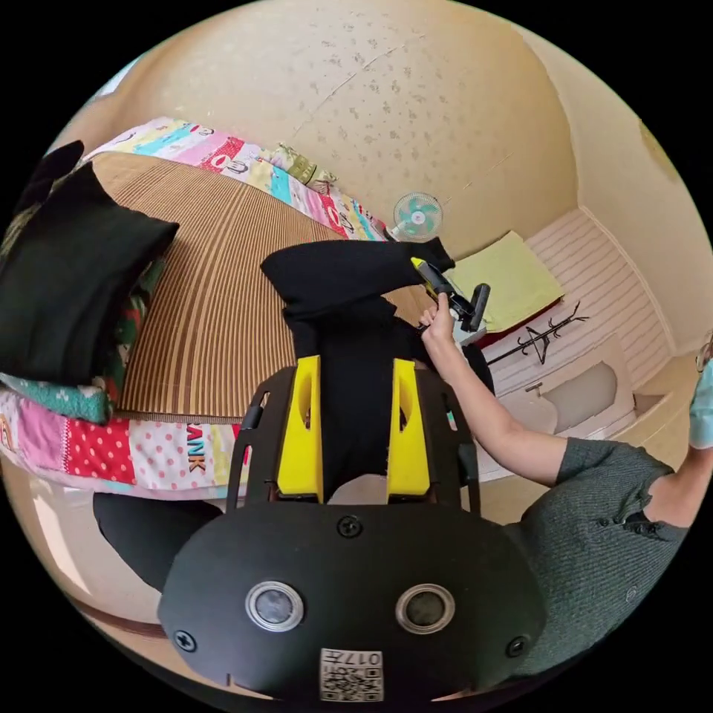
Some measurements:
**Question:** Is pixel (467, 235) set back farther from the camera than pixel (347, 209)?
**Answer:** yes

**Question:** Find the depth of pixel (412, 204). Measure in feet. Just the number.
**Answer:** 4.4

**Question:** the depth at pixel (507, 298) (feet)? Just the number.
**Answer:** 6.6

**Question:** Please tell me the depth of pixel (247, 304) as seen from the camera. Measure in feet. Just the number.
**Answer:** 1.4

